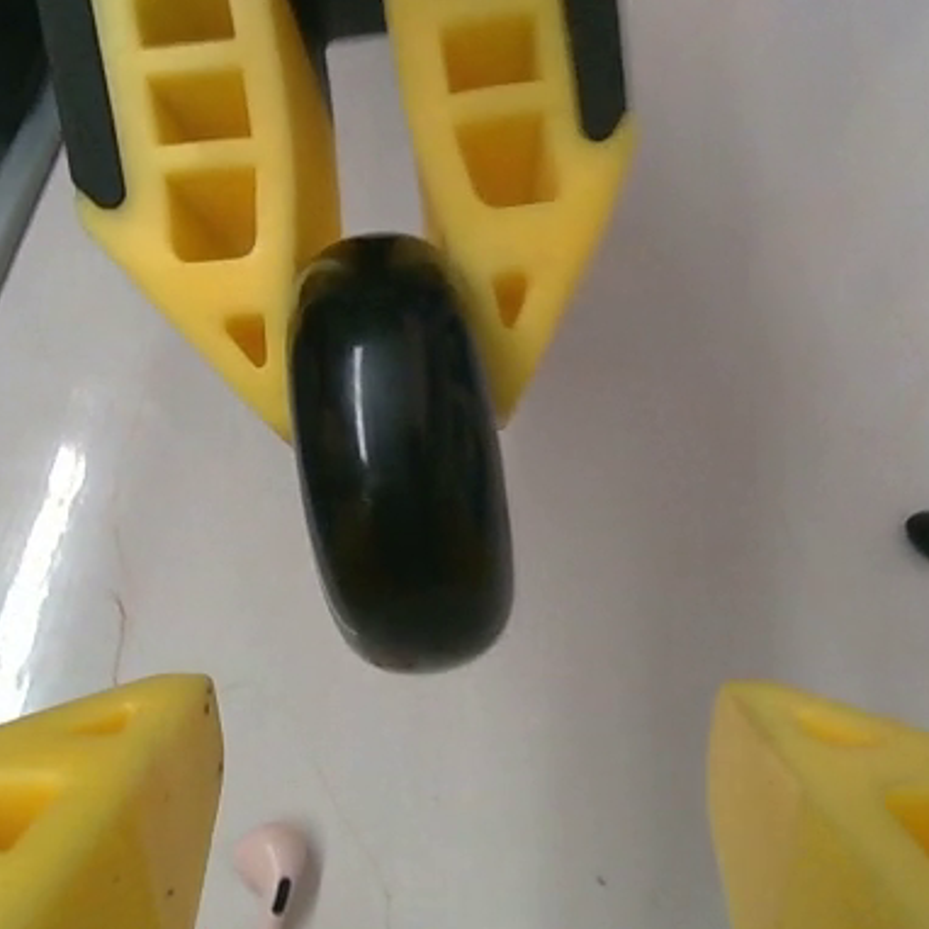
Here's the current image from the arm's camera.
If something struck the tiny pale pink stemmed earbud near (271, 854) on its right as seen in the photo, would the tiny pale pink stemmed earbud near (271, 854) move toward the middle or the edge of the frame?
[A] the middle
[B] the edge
[B] the edge

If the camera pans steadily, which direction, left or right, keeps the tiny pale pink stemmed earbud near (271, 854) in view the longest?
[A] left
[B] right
[A] left

